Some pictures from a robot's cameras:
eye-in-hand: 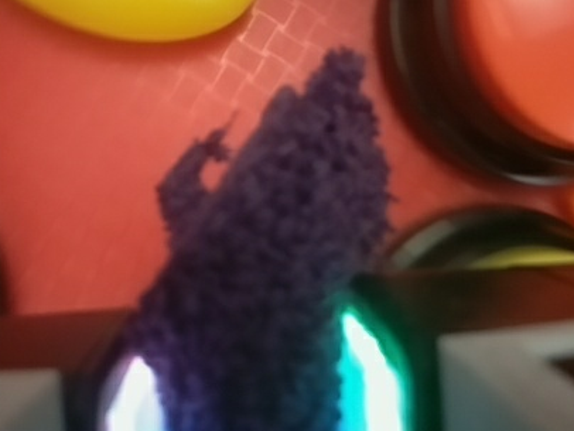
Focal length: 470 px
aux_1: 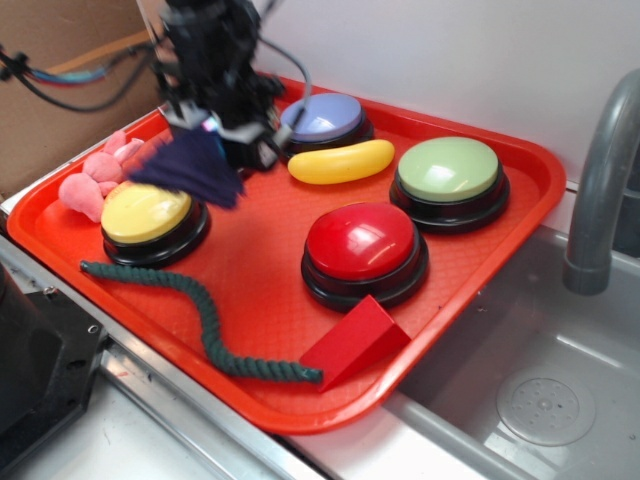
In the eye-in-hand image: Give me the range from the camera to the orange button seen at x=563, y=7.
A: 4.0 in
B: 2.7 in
A

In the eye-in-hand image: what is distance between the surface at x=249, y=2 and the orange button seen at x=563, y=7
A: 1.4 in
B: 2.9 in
B

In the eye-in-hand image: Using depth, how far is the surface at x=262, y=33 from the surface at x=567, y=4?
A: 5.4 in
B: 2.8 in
B

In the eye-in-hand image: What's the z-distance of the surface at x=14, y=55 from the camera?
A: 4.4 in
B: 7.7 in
A

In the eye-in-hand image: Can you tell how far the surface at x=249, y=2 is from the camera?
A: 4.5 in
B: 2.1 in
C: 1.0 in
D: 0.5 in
A

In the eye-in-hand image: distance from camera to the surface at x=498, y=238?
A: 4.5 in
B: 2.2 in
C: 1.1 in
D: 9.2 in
A

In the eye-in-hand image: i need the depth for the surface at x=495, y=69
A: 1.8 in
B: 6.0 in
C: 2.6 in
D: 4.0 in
D

